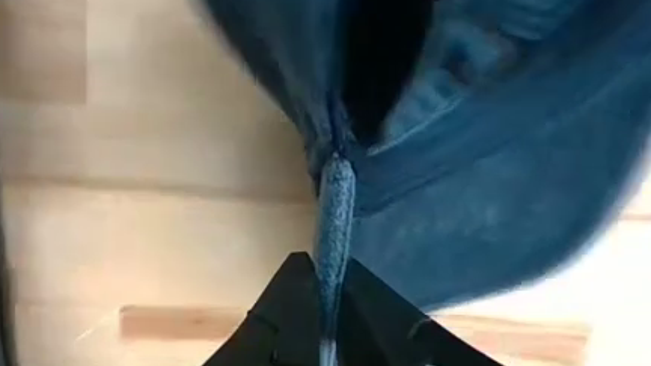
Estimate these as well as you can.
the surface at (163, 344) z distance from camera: 22.3 cm
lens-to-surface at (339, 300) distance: 8.8 cm
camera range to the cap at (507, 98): 20.0 cm
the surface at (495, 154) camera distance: 20.8 cm
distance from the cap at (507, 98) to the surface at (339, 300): 14.2 cm
